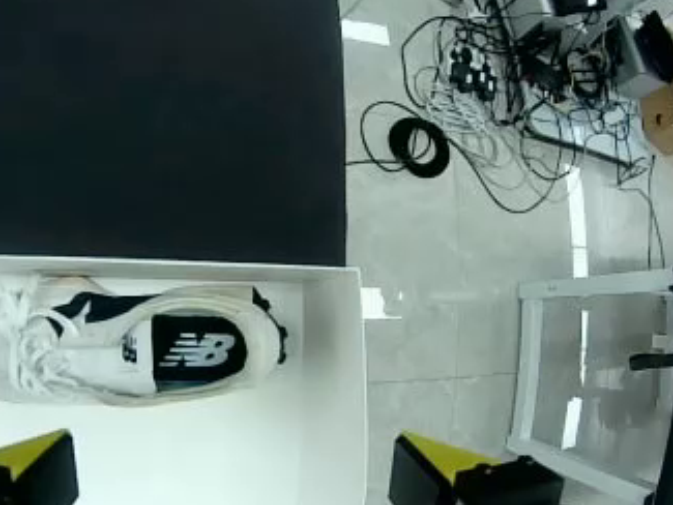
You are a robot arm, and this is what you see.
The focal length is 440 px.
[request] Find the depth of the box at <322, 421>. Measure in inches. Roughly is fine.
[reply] That's 13 inches.
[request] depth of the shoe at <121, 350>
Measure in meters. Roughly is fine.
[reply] Looks like 0.26 meters.
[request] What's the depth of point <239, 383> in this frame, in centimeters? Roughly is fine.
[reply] Roughly 28 centimeters.
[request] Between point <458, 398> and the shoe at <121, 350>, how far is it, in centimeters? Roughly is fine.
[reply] Around 121 centimeters.
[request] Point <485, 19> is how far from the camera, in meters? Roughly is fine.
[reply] The depth is 1.49 meters.
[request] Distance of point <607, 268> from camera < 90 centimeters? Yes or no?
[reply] No
